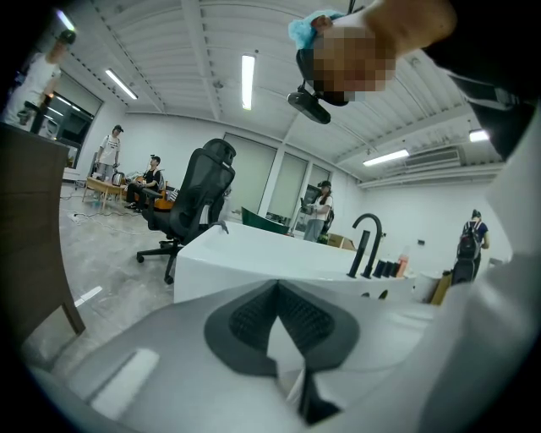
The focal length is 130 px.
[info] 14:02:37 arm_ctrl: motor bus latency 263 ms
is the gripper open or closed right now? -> the gripper looks partly open, with a gap between its two jaws.
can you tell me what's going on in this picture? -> it's a fisheye view from a gripper in a bright white room with an office chair, a white counter with a black faucet, and several people standing or sitting around.
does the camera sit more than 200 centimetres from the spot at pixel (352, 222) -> yes
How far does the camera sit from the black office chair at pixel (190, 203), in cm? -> 81.3
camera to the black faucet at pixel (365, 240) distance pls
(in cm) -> 40.5
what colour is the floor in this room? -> the floor is grey.
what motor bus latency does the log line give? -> 263 ms
